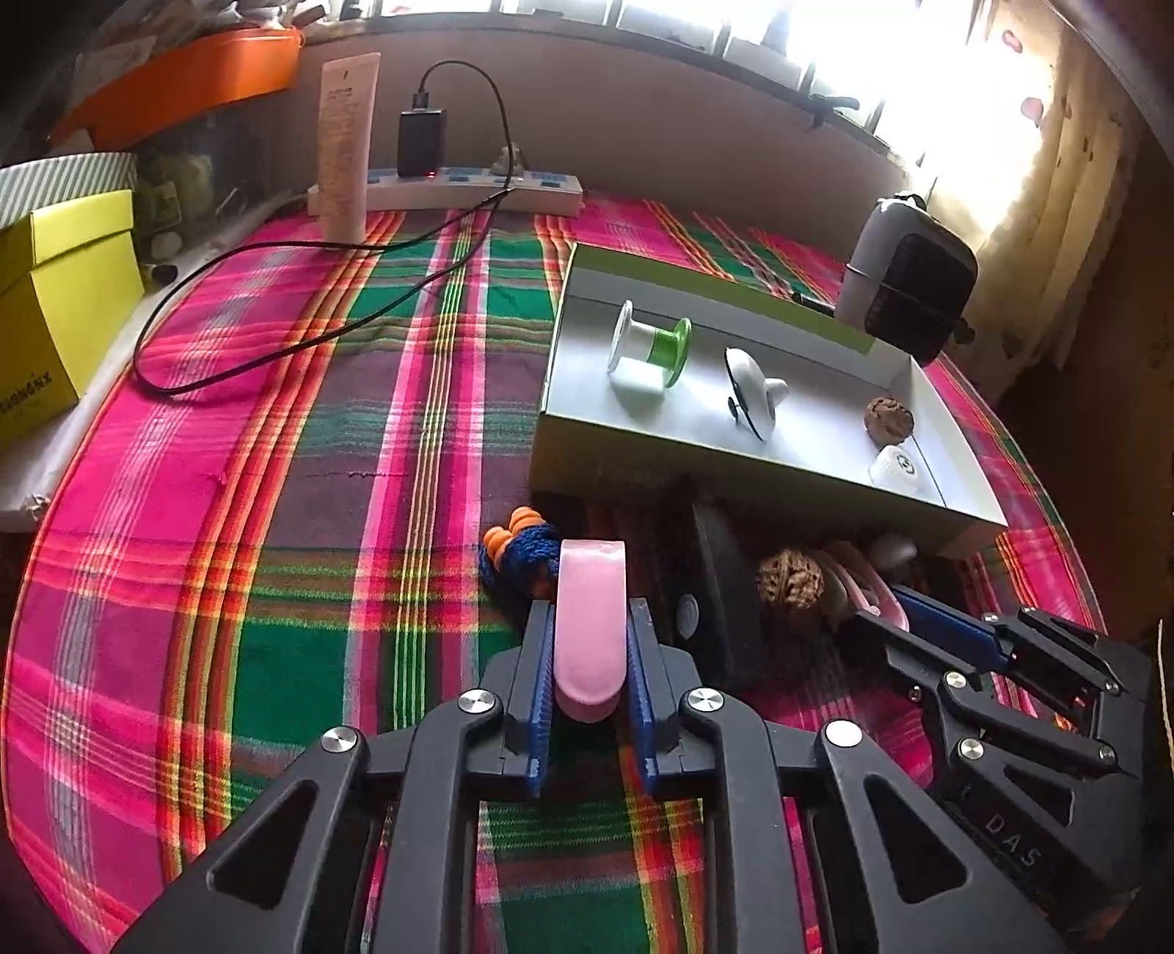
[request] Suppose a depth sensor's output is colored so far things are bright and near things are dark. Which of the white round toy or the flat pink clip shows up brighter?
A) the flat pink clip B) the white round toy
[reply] B
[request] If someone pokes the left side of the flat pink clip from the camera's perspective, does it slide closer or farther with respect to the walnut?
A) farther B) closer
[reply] B
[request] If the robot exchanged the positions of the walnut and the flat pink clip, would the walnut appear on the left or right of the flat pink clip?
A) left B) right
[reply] A
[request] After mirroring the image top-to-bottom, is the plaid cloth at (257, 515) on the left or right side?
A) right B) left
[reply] B
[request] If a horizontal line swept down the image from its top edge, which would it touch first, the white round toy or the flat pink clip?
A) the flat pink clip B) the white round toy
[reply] B
